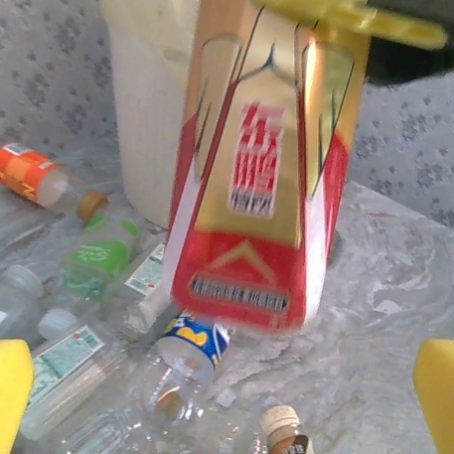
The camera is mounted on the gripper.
1. In which direction and by how much should the end effector translate sideways to align with the white cap @ (58, 320)?
left: 0.143 m
